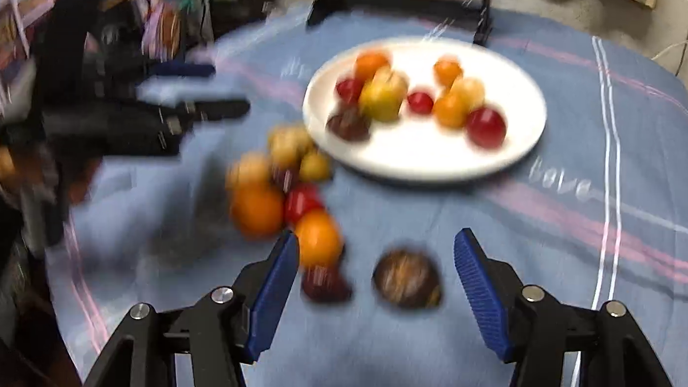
will need to grip the dark brown mottled fruit, how wide is it
[1] 22 millimeters
[2] 81 millimeters
[3] 42 millimeters
[3] 42 millimeters
Tell me how far into the scene the dark brown mottled fruit sits, measured from the camera.
[1] 94 millimeters
[2] 594 millimeters
[3] 174 millimeters
[4] 321 millimeters
[3] 174 millimeters
